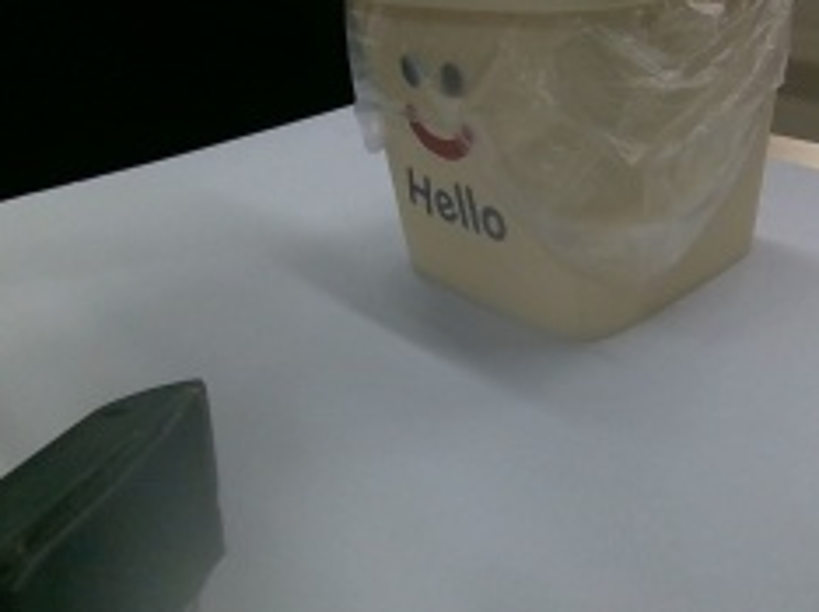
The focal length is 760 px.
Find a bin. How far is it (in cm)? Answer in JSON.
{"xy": [568, 61], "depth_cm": 25.9}
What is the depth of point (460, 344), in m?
0.331
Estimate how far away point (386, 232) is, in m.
0.438
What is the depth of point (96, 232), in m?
0.470
